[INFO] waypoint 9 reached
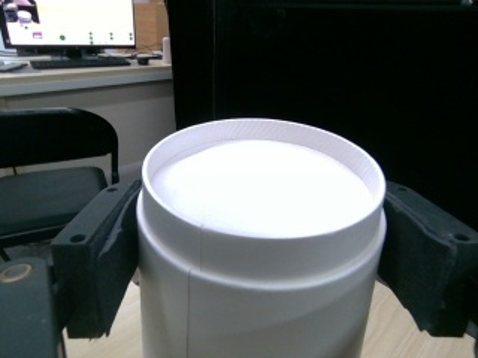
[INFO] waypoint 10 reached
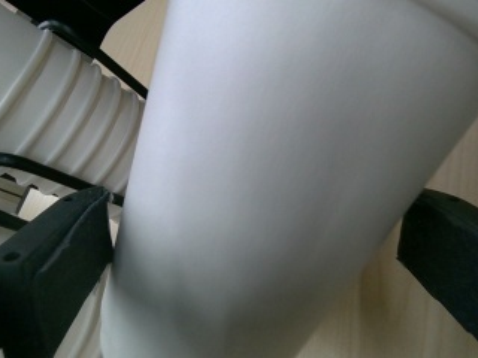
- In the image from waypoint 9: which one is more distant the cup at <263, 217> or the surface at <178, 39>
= surface at <178, 39>
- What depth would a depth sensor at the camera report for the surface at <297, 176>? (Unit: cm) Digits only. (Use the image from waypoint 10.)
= 6.3
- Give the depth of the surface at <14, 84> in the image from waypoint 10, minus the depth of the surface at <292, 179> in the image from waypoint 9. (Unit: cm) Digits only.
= 5.8
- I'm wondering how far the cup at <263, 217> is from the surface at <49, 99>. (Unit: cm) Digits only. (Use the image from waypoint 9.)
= 150.6
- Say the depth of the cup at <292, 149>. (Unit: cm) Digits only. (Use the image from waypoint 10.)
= 6.1
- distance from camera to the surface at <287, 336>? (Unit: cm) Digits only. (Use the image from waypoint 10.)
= 8.8
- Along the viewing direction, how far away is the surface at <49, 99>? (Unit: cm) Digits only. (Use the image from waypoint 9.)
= 130.6
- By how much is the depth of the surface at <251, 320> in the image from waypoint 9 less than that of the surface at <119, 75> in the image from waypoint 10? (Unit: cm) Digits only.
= 13.5
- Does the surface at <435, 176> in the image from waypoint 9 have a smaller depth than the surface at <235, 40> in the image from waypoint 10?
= No.
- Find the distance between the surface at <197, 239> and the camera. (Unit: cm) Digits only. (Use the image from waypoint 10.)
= 7.1
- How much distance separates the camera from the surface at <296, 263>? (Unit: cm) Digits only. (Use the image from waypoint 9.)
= 6.2
